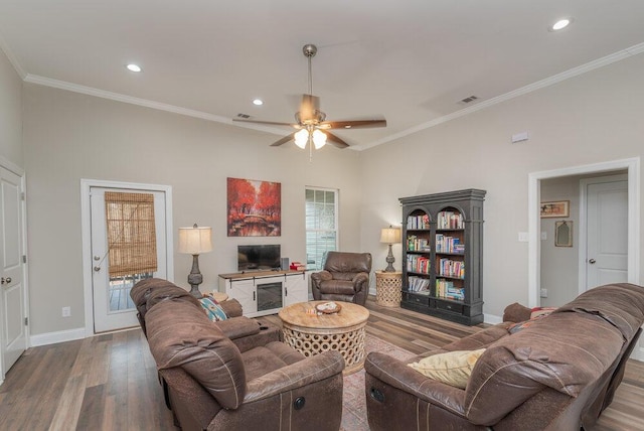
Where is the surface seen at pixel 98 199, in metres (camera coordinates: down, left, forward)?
(-0.21, 2.99, 4.06)

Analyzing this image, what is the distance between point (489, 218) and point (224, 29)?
4.13 metres

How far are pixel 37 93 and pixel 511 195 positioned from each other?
621 centimetres

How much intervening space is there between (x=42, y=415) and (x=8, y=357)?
1.14m

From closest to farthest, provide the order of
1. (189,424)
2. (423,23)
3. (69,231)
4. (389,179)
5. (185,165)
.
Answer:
(189,424) < (423,23) < (69,231) < (185,165) < (389,179)

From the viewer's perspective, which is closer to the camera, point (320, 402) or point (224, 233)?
point (320, 402)

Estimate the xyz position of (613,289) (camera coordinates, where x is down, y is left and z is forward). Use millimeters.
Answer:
(497, -1957, 2043)

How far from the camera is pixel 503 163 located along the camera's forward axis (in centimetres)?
429

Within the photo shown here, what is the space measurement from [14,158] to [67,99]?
1.03 metres

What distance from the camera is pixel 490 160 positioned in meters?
4.45

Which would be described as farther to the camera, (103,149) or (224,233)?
(224,233)

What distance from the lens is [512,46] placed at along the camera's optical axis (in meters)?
3.08

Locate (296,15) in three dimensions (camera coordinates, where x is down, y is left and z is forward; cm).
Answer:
(-172, 22, 262)

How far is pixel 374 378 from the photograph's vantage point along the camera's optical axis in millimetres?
1827

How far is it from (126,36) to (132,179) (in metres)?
1.99

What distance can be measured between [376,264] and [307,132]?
13.2 ft

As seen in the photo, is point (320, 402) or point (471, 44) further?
point (471, 44)

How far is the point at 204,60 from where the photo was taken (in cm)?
331

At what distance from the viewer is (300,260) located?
5.78 meters

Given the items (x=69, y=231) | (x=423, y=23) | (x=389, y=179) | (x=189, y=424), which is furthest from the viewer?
(x=389, y=179)

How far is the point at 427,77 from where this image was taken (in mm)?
3699

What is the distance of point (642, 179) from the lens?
314 cm

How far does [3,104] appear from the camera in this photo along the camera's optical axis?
120 inches
